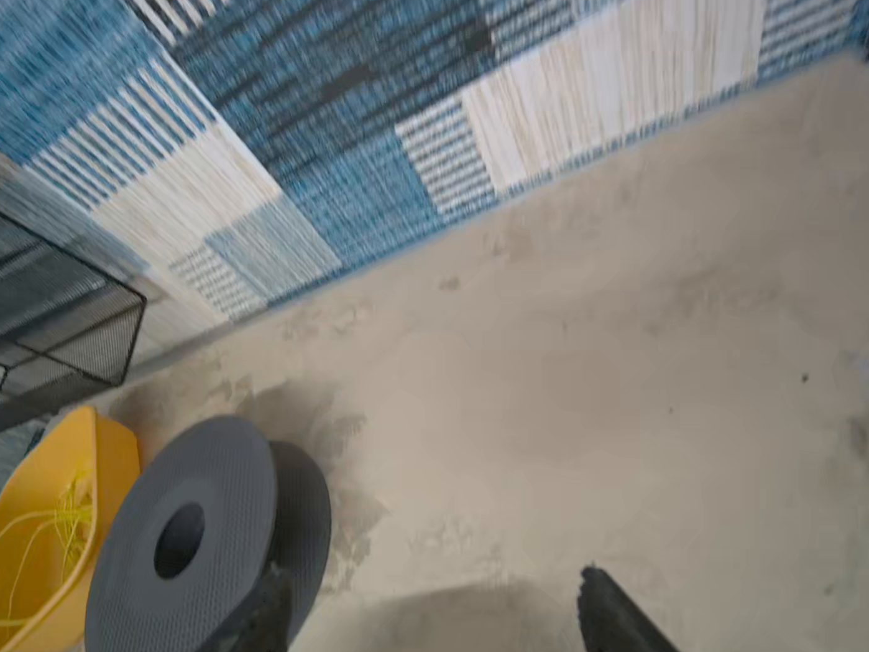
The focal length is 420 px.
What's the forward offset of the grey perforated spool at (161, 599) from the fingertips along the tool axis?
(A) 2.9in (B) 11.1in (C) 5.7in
(C) 5.7in
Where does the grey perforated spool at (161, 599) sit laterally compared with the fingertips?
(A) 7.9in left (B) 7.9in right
(A) 7.9in left
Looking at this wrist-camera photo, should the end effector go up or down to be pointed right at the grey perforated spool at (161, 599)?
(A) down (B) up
(A) down
